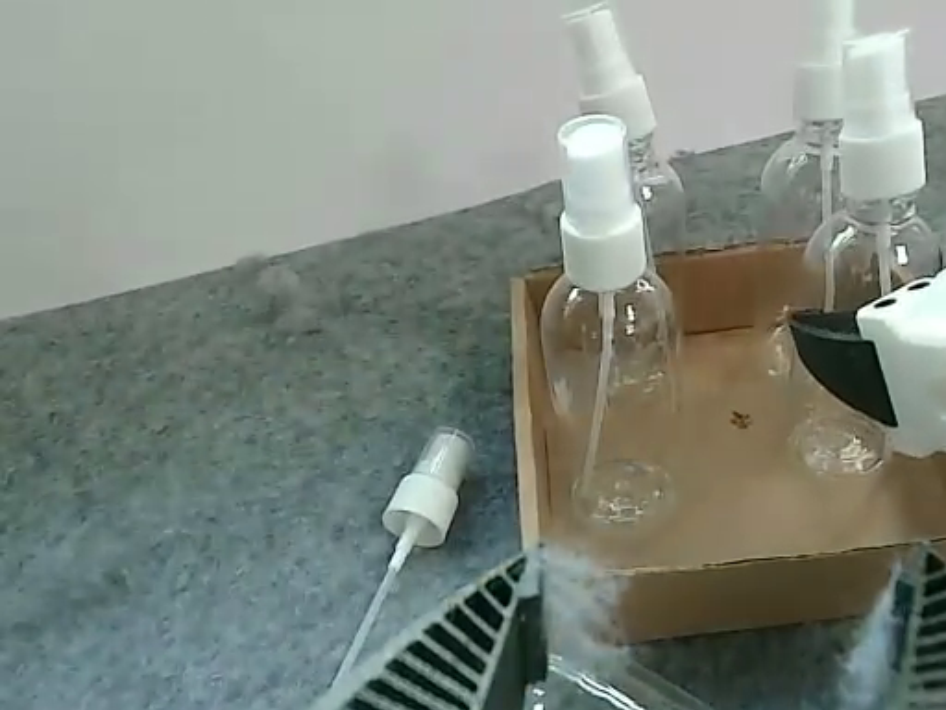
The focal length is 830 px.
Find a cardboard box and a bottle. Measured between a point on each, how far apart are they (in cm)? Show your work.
Cardboard box: at (736, 535), depth ≈ 28.7 cm
Bottle: at (610, 324), depth ≈ 23.1 cm
Gap in the image plane ≈ 7.9 cm
Depth gap = 28.7 - 23.1 = 5.6 cm
Straight-line distance = √(gap in the image plane² + depth gap²) = √(7.9² + 5.6²) = 9.7 cm
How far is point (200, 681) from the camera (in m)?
0.266
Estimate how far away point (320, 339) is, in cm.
38.3
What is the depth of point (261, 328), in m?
0.393
